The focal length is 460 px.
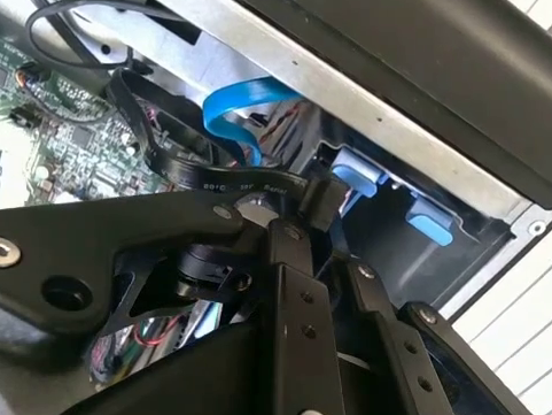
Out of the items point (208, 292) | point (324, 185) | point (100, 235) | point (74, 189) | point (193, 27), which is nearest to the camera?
point (100, 235)

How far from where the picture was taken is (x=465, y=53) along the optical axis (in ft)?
0.390

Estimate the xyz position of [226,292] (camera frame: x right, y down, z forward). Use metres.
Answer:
(-0.012, 0.021, 0.112)

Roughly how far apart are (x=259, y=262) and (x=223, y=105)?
5.5cm

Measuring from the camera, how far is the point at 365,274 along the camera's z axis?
124 mm

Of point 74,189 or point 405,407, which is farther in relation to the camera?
point 74,189

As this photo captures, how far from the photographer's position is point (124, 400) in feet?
0.206

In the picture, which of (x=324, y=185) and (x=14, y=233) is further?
(x=324, y=185)

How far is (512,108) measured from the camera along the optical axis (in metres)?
0.123

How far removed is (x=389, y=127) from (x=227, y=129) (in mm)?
66

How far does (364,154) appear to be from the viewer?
0.147 metres

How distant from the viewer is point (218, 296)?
0.366ft

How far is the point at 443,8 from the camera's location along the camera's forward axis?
0.380 feet

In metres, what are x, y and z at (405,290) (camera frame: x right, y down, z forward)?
(0.055, 0.035, 0.189)

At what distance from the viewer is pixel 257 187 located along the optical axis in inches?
5.39

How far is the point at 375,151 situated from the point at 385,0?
0.155 feet

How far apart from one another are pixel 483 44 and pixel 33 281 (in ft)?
0.383

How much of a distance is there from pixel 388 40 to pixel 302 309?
7.4 cm

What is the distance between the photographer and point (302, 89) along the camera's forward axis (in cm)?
12.6

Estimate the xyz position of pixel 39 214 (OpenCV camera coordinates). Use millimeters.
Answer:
(-42, 1, 82)

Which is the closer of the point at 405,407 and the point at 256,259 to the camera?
the point at 405,407

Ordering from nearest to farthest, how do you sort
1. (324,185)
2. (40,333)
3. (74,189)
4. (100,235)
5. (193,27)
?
(40,333) < (100,235) < (324,185) < (193,27) < (74,189)

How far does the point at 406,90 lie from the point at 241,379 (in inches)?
3.45
